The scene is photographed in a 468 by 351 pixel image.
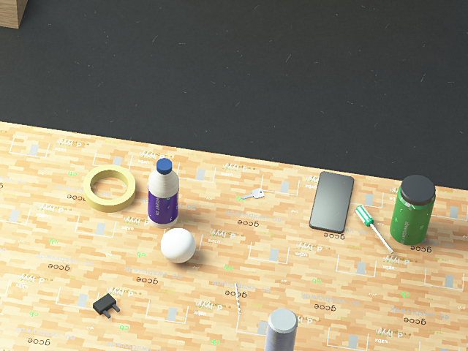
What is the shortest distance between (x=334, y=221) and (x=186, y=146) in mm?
1065

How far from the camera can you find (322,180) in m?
3.072

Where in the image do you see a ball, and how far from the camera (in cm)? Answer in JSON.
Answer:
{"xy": [178, 245], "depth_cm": 288.7}

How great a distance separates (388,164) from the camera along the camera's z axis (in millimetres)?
4011

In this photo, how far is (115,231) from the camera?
2.974 metres

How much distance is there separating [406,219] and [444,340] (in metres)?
0.242

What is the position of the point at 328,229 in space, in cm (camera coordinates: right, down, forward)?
(18.6, 10.7, 299.7)

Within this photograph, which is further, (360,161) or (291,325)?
(360,161)

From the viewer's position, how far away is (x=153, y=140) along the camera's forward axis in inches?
158.12

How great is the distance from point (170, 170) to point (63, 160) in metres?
0.302

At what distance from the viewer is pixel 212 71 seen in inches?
164.71

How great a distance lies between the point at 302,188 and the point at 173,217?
0.278 meters

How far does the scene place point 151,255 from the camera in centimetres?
294.3

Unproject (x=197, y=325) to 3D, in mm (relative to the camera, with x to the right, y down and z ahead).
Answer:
(-67, 280, 2848)

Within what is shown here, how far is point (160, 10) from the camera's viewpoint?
14.169 feet

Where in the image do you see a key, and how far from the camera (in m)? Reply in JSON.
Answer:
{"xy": [254, 194], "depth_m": 3.048}

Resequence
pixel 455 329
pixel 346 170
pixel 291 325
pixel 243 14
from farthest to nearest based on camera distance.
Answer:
pixel 243 14, pixel 346 170, pixel 455 329, pixel 291 325

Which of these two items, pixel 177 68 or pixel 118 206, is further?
pixel 177 68

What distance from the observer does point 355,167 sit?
399.8 centimetres
